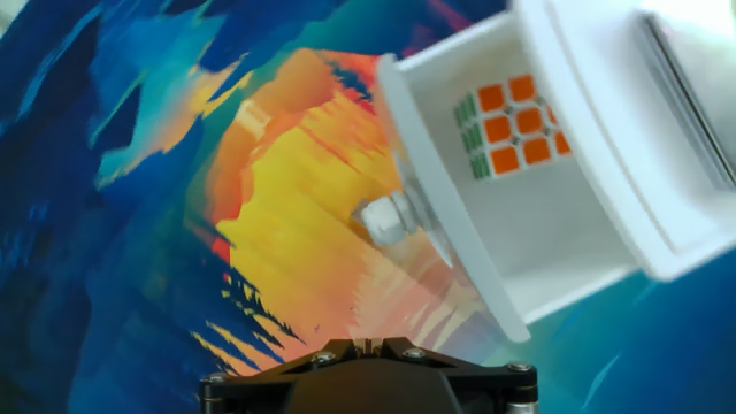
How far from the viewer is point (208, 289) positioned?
45.4cm

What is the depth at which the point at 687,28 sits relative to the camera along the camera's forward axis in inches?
9.91

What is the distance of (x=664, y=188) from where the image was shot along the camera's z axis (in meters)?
0.263

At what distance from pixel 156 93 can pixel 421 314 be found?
30.0cm

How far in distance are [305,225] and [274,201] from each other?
0.034 meters

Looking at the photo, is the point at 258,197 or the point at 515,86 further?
the point at 258,197

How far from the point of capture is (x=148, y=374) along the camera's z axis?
45.3 cm

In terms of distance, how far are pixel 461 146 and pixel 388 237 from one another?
0.317 feet

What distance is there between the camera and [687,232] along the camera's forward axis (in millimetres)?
263

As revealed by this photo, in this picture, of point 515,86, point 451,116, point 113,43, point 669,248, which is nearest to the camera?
point 669,248

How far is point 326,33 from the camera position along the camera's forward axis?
0.455 m

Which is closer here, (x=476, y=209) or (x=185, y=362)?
(x=476, y=209)

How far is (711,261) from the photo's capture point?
468mm

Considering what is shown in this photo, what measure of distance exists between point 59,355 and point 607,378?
18.92 inches

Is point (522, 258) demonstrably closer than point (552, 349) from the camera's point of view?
Yes

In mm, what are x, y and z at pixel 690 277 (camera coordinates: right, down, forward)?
(285, 57, 467)

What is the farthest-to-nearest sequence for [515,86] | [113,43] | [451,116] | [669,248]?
[113,43] → [451,116] → [515,86] → [669,248]

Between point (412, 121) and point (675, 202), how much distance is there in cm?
13.9

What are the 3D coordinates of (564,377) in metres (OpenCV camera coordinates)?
(0.170, 0.145, 0.462)

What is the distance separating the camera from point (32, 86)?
44.6 centimetres

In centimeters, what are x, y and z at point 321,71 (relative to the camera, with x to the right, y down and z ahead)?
(-4.5, -12.5, 45.5)

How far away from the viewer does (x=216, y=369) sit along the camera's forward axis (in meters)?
0.455

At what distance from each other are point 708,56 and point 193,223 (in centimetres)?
38.6
